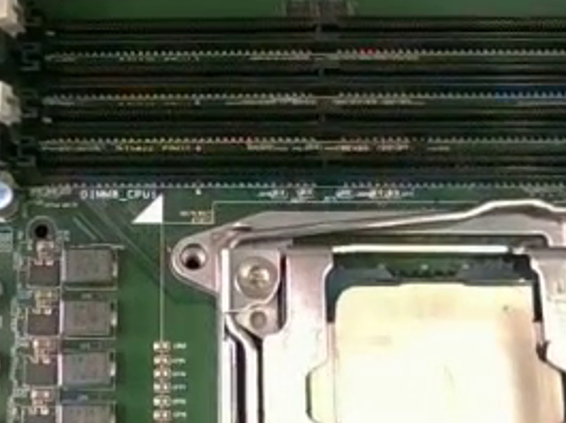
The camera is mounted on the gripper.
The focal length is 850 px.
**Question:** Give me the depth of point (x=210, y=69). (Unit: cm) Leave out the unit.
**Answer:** 18.4

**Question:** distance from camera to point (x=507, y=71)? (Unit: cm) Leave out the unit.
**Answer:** 19.1

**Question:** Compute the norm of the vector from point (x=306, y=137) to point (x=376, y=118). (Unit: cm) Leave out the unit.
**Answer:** 1.5

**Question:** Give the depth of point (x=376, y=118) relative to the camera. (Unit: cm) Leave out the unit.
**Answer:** 18.6

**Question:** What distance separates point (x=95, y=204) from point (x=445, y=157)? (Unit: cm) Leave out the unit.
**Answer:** 7.4

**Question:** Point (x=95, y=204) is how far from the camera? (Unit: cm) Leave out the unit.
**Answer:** 17.7

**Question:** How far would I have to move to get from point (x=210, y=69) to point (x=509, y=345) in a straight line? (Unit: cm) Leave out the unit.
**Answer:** 8.3

